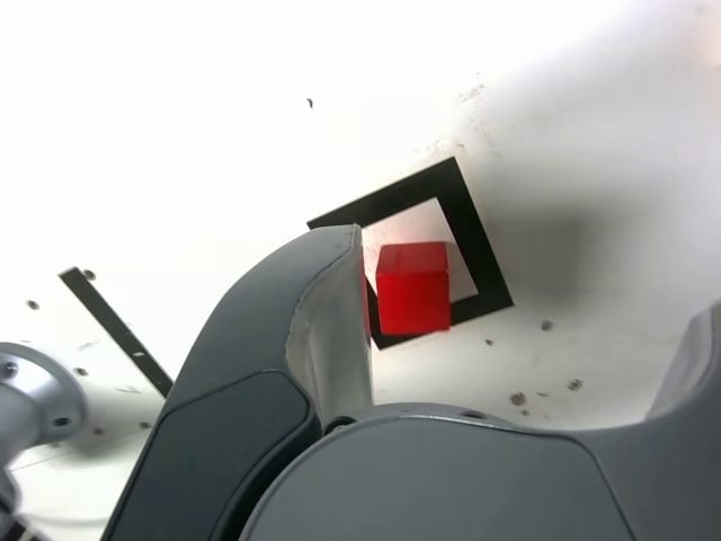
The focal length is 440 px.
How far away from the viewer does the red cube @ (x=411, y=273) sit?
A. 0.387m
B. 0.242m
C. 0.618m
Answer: B.
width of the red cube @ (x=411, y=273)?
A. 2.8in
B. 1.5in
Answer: B.
